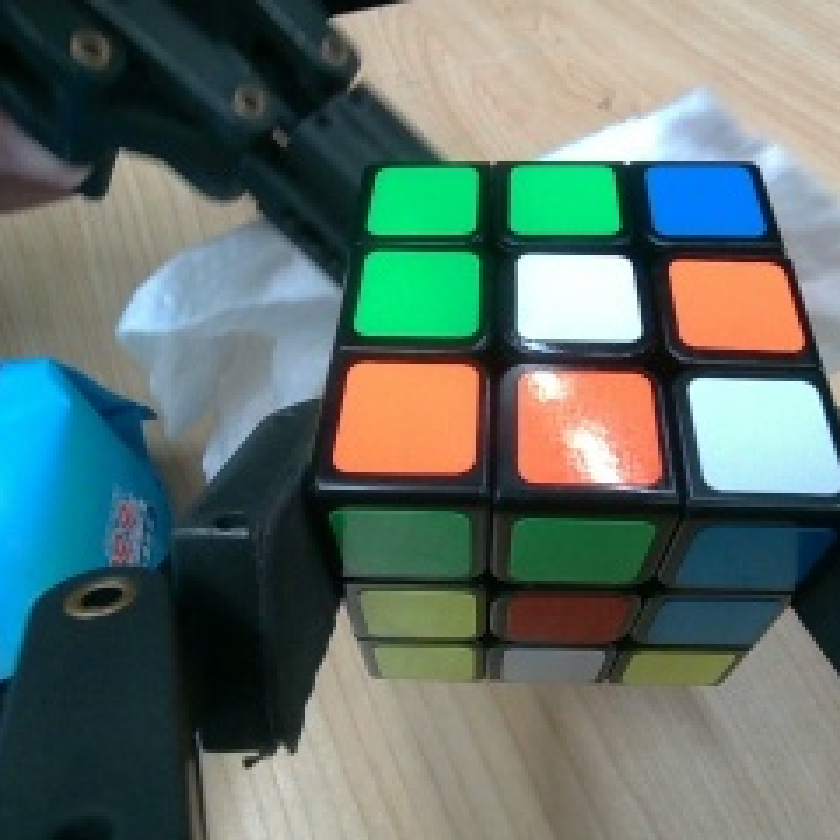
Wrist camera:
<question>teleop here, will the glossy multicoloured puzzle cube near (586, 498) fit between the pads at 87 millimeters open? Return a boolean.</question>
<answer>True</answer>
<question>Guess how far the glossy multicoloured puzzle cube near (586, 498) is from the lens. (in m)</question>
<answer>0.067</answer>
